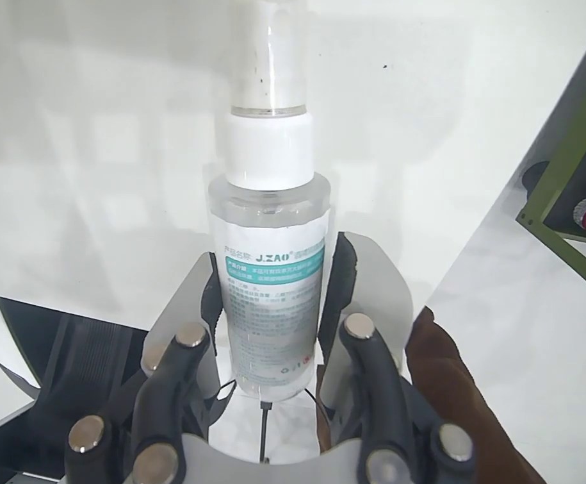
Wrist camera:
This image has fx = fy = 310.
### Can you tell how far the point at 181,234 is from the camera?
5.2 inches

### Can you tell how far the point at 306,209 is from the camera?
3.4 inches

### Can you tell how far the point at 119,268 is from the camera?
5.7 inches

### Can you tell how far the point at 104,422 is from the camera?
2.6 inches

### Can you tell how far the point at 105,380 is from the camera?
22.7 inches

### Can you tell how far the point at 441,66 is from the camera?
3.7 inches

